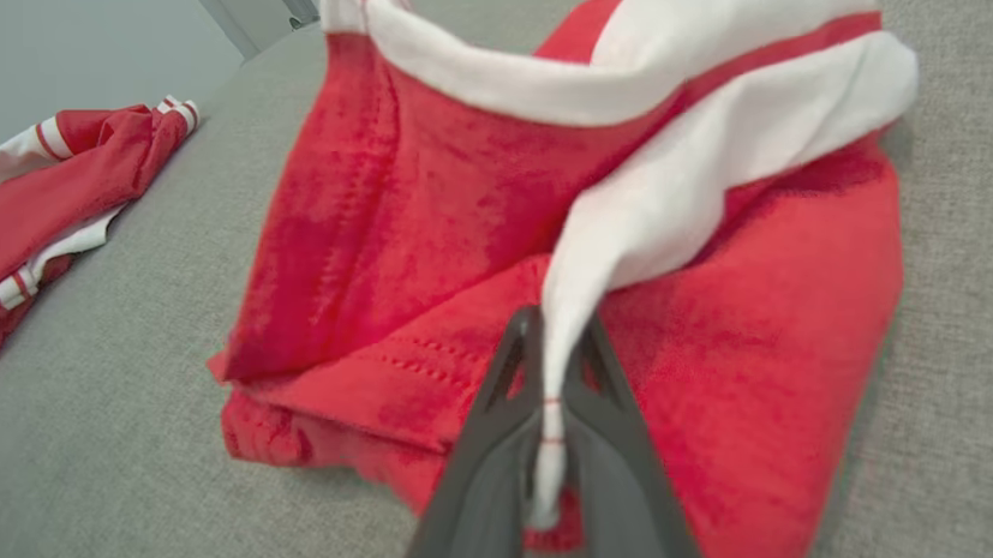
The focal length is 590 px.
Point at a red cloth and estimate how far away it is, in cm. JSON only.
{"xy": [432, 184], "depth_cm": 11.6}
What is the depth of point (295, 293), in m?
0.127
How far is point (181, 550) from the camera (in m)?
0.175
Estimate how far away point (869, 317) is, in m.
0.113
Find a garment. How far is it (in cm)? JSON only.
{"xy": [460, 136], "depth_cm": 10.6}
